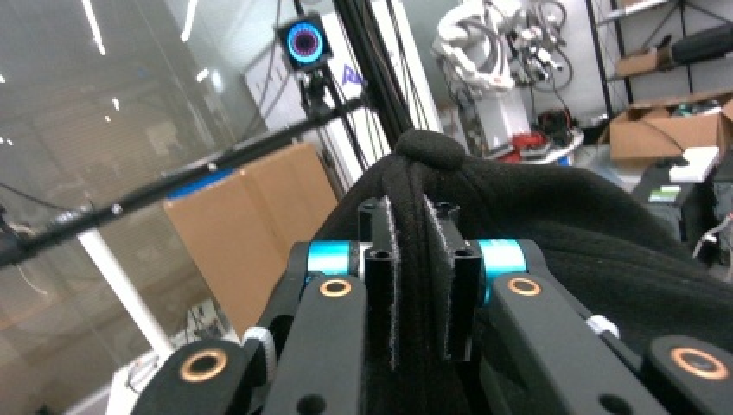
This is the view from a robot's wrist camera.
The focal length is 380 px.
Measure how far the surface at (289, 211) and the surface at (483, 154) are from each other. Approximately 1.7 m.
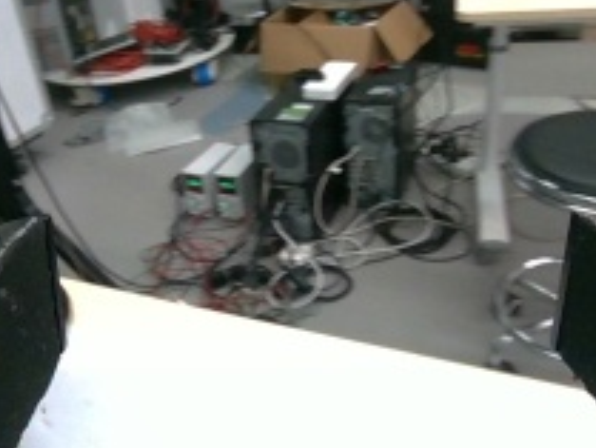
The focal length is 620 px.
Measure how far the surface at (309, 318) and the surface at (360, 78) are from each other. Approximately 0.7 m.
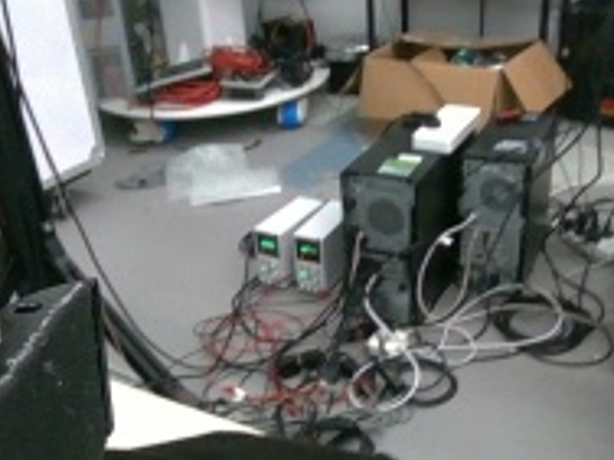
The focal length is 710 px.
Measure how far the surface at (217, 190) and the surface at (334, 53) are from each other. Approximately 1.1 m.
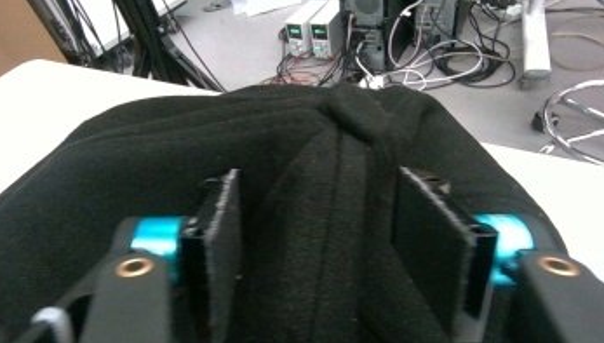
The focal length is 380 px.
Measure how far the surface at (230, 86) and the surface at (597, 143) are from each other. Approximately 1.2 m.
